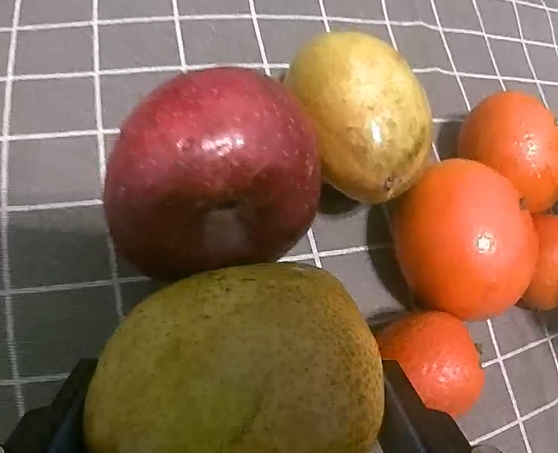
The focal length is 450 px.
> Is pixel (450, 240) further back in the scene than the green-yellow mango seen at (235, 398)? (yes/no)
yes
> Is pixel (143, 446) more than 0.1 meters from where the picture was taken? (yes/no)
no
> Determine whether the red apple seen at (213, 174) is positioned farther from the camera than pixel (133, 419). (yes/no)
yes
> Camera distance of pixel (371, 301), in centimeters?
around 18.7 centimeters
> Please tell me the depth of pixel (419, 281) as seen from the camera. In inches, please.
around 6.4 inches
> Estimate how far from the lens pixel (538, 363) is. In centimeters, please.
around 19.5 centimeters
